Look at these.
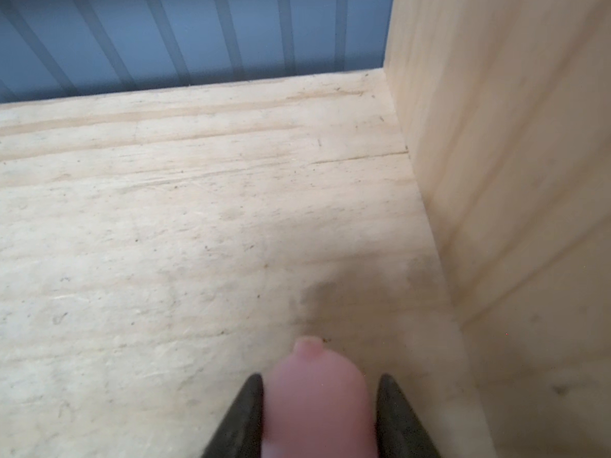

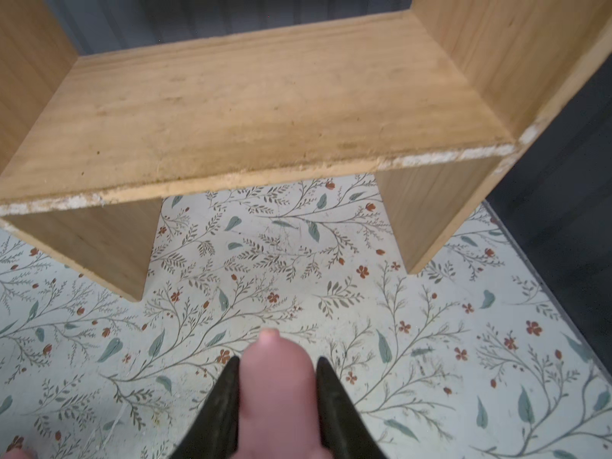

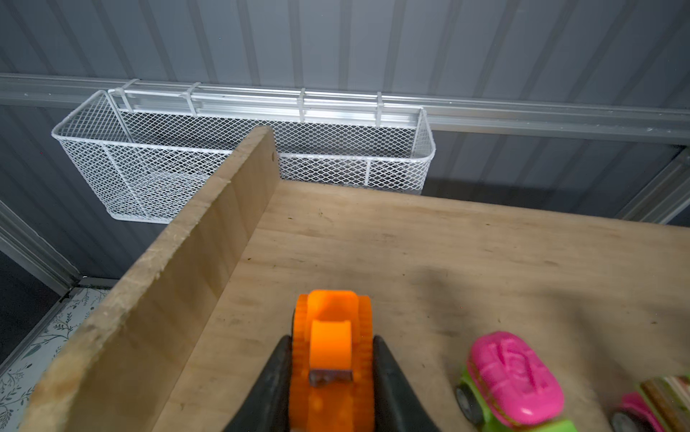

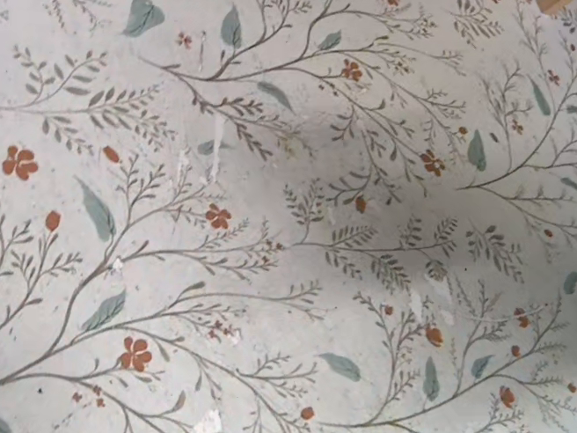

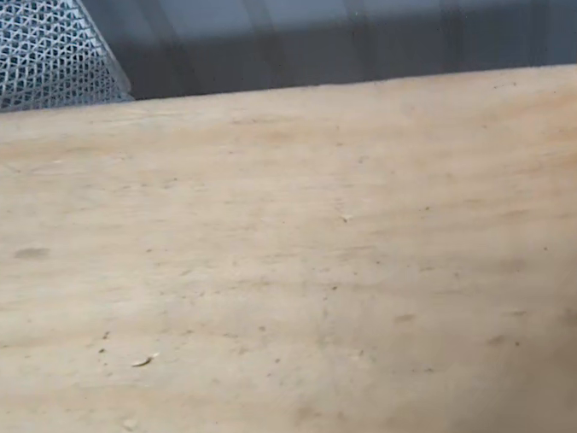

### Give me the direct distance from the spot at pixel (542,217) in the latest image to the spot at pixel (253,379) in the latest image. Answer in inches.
Just about 3.1 inches.

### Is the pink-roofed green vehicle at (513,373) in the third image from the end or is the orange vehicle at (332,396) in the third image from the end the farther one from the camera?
The pink-roofed green vehicle is further.

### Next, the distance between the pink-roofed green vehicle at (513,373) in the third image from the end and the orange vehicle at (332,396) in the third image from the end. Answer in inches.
I get 2.9 inches.

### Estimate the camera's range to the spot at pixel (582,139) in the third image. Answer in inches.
About 12.9 inches from the camera.

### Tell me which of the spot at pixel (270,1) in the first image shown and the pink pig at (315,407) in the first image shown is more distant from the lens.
I'd go with the spot at pixel (270,1) in the first image shown.

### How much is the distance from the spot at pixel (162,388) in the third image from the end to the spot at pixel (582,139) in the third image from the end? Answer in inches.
They're about 19.6 inches apart.

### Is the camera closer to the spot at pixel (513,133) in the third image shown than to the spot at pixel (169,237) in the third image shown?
No

